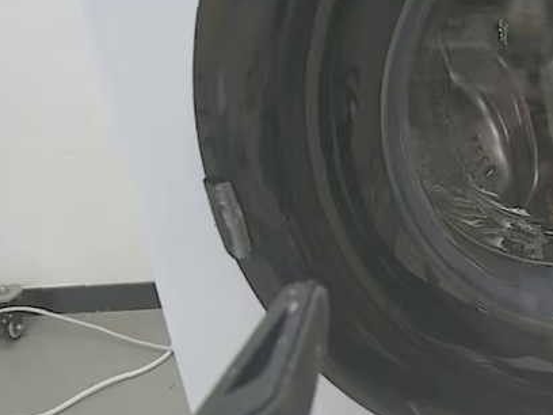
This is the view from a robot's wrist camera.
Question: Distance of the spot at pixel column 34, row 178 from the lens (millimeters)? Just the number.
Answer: 1199

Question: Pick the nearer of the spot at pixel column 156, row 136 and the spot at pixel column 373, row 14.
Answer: spot at pixel column 373, row 14

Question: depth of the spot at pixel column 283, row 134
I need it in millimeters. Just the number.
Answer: 385

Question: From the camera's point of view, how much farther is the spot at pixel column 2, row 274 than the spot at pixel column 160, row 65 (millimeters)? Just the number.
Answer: 898

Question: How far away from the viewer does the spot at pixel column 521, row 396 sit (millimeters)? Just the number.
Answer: 428

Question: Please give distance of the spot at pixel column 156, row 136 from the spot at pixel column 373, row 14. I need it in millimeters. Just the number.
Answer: 145

